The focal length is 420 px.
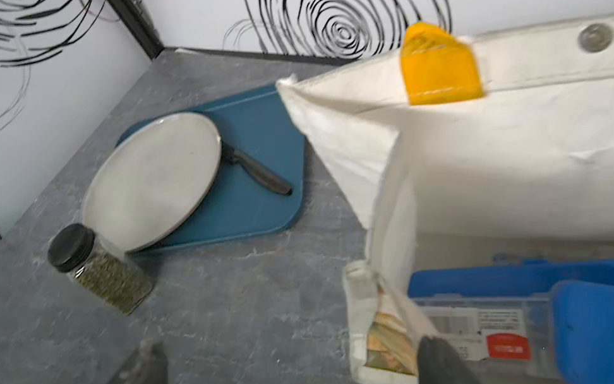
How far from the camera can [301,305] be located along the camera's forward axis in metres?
0.412

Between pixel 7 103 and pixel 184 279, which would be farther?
pixel 7 103

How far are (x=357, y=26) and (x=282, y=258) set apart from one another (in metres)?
0.310

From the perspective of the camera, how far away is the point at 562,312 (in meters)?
0.245

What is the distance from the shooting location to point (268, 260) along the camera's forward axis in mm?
449

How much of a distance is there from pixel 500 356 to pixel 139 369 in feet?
0.846

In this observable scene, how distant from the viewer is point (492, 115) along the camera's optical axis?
0.232 metres

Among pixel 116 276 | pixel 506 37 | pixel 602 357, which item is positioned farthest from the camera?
pixel 116 276

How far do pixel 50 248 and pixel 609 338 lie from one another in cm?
43.7

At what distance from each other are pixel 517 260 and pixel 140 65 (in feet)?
2.431

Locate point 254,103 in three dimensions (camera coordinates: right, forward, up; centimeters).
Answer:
(-7.5, 58.2, 11.7)

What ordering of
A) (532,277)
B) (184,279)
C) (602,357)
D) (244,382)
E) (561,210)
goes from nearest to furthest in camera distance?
(602,357) < (561,210) < (532,277) < (244,382) < (184,279)

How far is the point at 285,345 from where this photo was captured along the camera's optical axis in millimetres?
398

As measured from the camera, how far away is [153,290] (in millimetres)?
481

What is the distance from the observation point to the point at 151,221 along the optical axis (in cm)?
52.1

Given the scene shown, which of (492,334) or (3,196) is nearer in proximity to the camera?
(492,334)

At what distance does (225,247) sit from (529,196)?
0.314m

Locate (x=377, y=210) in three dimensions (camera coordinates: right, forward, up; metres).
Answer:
(0.030, 0.188, -0.006)

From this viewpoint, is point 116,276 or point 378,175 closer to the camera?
point 378,175

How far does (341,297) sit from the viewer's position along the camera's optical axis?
0.403 meters

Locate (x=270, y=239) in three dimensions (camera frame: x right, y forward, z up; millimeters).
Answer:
(-40, 461, -44)

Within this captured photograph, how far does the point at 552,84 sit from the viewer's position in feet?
0.705

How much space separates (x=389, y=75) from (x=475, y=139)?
0.194ft
